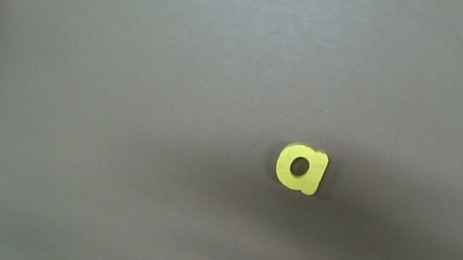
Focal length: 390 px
### Need depth of the yellow letter at column 305, row 182 from the camera. Give it in m.
0.208 m.

### From this photo, how wide is the yellow letter at column 305, row 182 in m?
0.026 m.

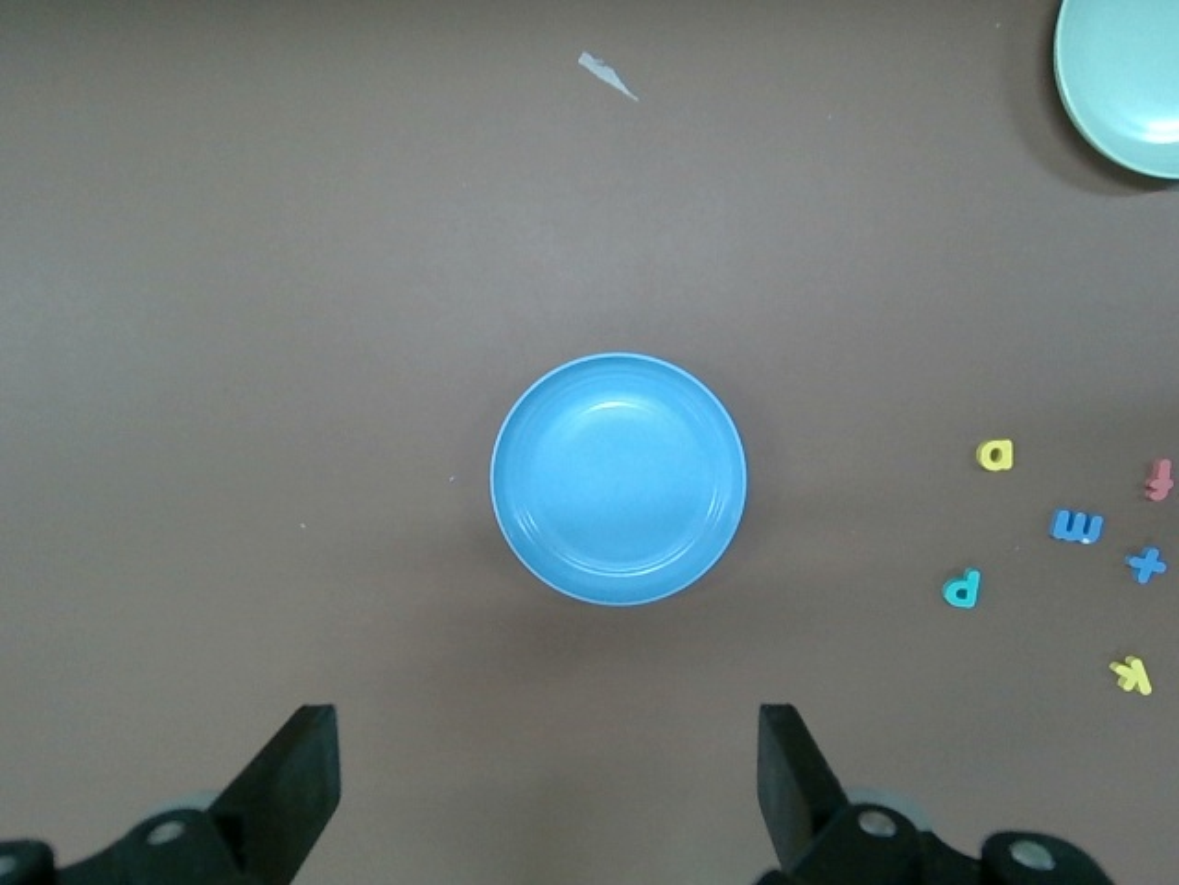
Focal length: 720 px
### Need depth of the blue plate at column 616, row 460 from the camera. Give it in m.
0.567 m.

### From this photo, how wide is the blue plate at column 616, row 460 in m?
0.196 m.

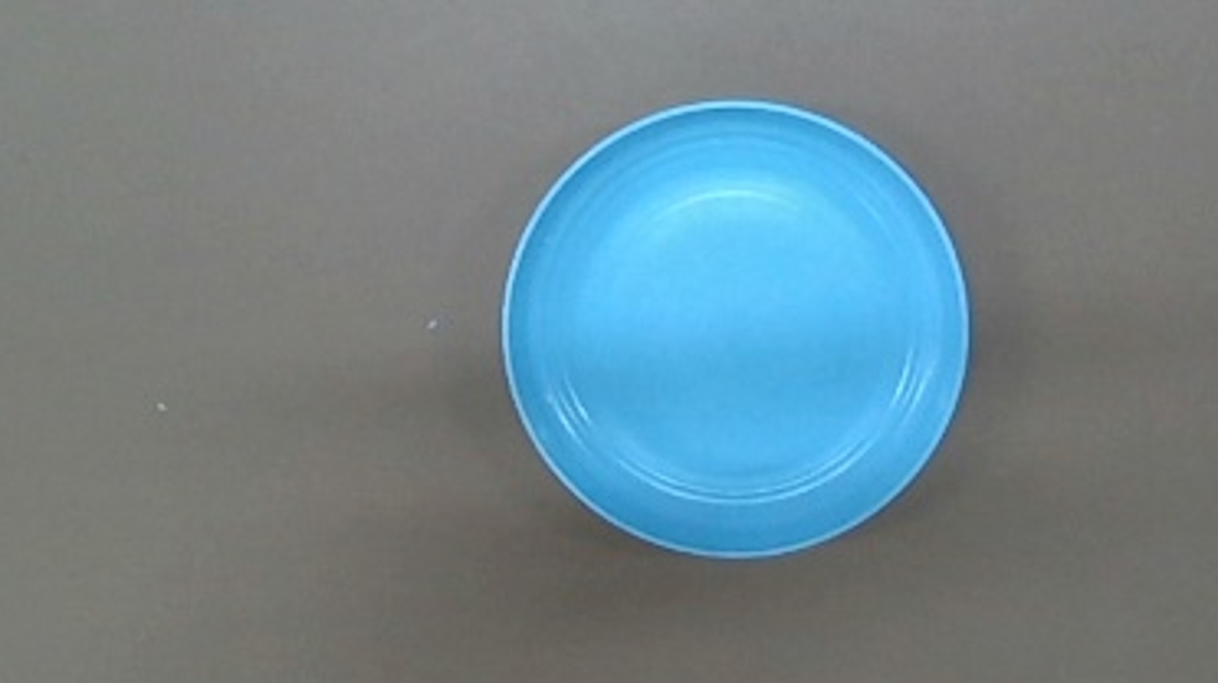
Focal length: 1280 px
### Need depth of the blue plate at column 737, row 290 from the camera. Give it in m.
0.555 m.

